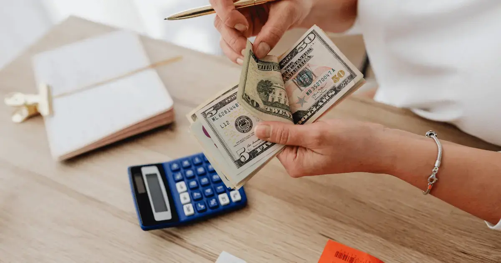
Do you know how wide the white notebook is (m)? Round it.
About 0.15 m across.

What distance is the white notebook from the camera at (m)? Round it.
It's about 0.56 m away.

Longest side of the stack of cash — how long (m)? Round it.
Around 0.18 m, longest side.

Depth reading at the stack of cash (m)? Round it.
Around 0.47 m.

